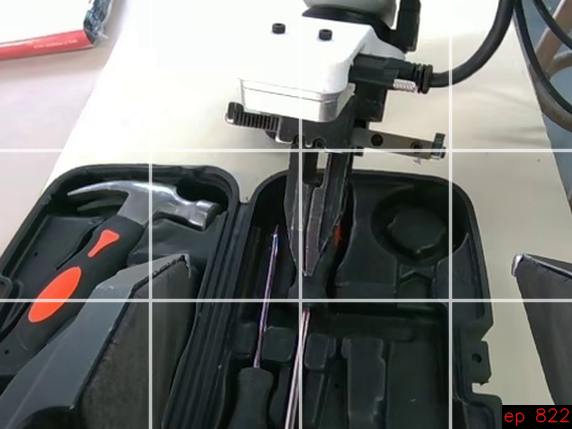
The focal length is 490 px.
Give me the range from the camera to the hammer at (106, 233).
11.4 inches.
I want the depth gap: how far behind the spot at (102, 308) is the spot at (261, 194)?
8.6 inches.
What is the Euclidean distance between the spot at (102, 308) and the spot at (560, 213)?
11.8 inches.
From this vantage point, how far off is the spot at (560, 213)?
11.7 inches.
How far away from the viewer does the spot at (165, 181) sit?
12.3 inches.
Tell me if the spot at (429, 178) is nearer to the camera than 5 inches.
No.
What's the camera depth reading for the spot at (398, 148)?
9.3 inches.
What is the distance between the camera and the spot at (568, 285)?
3.2 inches.
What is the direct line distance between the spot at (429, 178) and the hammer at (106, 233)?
7.6 inches.
